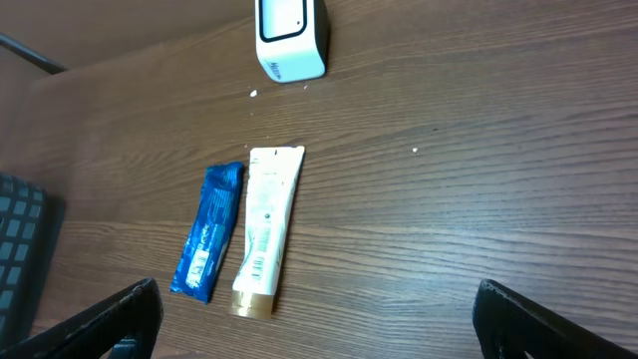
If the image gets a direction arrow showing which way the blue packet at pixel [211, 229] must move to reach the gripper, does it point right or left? Right
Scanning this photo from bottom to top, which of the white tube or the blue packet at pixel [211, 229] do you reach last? The white tube
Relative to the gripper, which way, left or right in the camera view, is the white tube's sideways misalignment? Left
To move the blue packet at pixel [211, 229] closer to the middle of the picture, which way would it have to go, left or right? Right
